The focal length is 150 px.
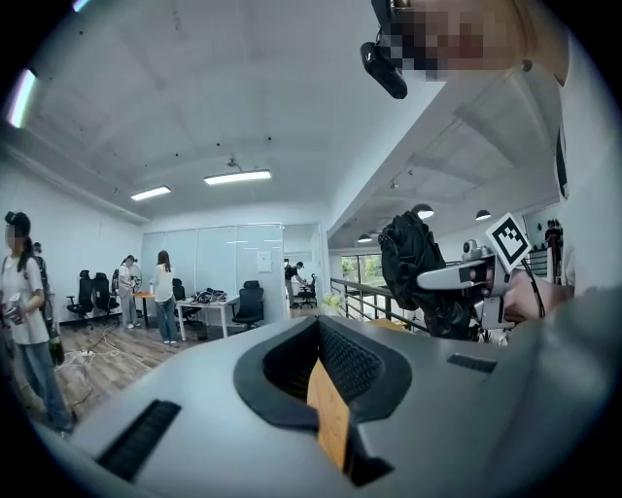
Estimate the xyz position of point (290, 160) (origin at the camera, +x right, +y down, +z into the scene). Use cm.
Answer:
(-51.2, -198.4, 297.7)

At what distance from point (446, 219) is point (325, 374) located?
7175mm

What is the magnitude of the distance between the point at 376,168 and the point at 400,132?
17.69 inches

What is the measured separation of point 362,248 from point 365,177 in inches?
192.01

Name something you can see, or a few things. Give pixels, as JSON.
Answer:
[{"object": "umbrella", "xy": [419, 268]}]

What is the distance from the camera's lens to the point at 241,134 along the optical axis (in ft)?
7.161

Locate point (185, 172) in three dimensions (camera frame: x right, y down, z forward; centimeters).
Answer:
(-309.9, -184.1, 265.2)

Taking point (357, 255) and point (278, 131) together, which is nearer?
point (278, 131)

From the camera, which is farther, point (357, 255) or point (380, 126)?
point (357, 255)

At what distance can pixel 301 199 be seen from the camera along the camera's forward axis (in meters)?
3.743

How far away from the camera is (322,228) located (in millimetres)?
3676

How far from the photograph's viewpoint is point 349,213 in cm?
251.6

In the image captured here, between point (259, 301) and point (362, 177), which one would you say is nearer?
point (362, 177)

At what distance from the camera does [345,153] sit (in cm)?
220.8

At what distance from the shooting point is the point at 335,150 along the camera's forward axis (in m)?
2.631

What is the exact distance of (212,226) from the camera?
3306mm

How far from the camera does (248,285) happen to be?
10.083 feet

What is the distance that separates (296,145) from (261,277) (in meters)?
2.984
